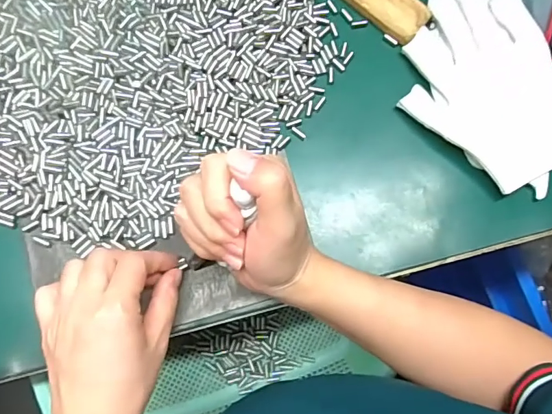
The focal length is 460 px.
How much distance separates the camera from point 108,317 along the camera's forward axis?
0.275 meters

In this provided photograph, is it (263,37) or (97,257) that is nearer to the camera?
(97,257)

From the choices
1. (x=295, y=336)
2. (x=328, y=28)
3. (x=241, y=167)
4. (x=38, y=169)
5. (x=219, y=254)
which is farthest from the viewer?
(x=295, y=336)

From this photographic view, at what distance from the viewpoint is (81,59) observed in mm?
364

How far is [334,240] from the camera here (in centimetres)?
35.0

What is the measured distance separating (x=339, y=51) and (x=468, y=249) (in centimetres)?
19.0

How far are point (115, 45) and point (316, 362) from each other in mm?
343

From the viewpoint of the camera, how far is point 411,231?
1.155 ft

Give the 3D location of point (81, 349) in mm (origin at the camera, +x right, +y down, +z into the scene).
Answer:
(-116, 85, 275)

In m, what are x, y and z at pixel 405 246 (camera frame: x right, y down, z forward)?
(0.100, 0.031, 0.349)

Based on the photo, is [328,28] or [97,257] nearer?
[97,257]

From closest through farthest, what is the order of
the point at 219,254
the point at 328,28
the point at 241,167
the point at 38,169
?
the point at 241,167
the point at 219,254
the point at 38,169
the point at 328,28

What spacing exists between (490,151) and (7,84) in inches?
14.86

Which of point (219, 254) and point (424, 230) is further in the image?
point (424, 230)

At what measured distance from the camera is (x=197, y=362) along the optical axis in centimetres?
46.0

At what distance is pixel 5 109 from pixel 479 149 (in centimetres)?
36.6

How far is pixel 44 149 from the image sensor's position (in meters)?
0.347

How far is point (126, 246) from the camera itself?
1.131ft

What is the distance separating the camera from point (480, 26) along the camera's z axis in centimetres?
37.2

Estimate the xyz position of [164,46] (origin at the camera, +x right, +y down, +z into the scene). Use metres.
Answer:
(-0.088, -0.126, 0.363)

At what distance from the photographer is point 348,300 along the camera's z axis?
291mm

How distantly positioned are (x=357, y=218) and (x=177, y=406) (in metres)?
0.266

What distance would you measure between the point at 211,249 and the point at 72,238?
13.2 centimetres
